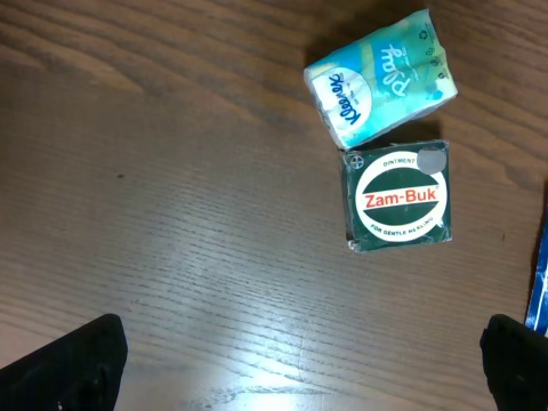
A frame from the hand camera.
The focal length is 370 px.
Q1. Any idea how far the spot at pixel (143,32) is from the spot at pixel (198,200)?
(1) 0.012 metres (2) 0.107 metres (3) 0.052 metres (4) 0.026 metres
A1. (2) 0.107 metres

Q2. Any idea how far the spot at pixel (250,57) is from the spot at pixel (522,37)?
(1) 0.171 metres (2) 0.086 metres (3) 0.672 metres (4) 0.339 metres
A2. (1) 0.171 metres

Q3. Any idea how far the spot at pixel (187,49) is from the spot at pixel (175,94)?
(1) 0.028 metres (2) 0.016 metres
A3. (1) 0.028 metres

